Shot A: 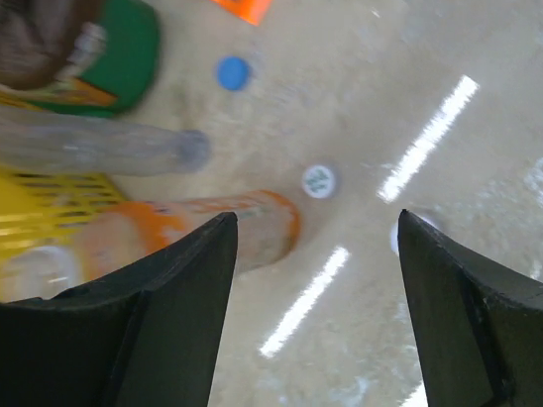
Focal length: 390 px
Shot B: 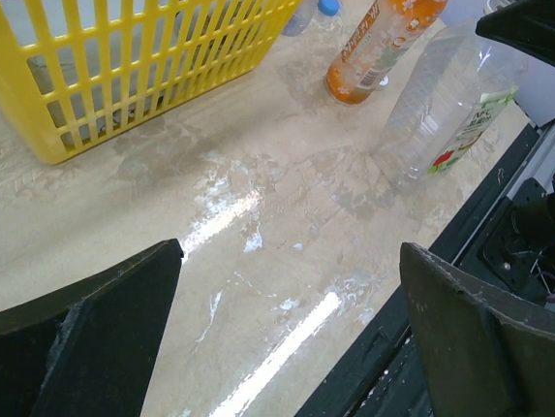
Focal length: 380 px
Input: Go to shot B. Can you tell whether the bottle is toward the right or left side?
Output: right
